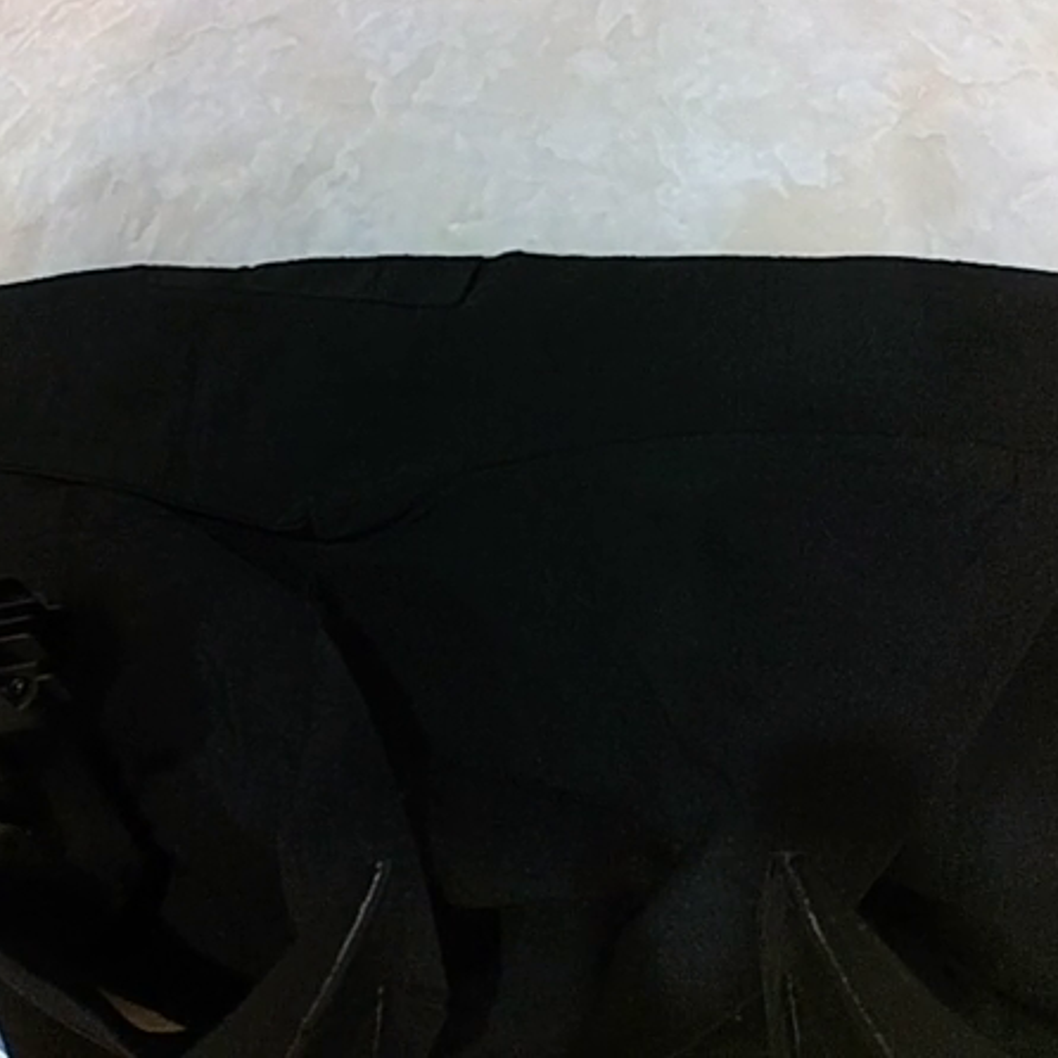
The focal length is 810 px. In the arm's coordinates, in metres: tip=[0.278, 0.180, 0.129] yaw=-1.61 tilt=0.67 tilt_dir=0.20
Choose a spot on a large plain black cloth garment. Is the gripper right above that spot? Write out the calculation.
Large plain black cloth garment: pixel (603, 655)
Spot straight below the gripper: (661, 778)
Gap right in the picture ≈ -0.014 m
Gap up in the picture ≈ 0.032 m
Picture right, in the arm's axes = (cos(yaw), sin(yaw)) = (cos(-1.61), sin(-1.61)) = (-0.039, -0.999)
Picture up, in the arm's axes = (-sin(yaw), cos(yaw)) = (0.999, -0.039)
Move = gap right · picture right + gap up · picture up = -0.014 · (-0.039, -0.999) + 0.032 · (0.999, -0.039) = (0.033, 0.013) m
Goal = tip + move = (0.278, 0.180) + (0.033, 0.013) = (0.311, 0.193) m
Length of the move = √(0.033² + 0.013²) = 0.035 m
Lined up (within 0.02 m)? 0.035 ≥ 0.02, so no
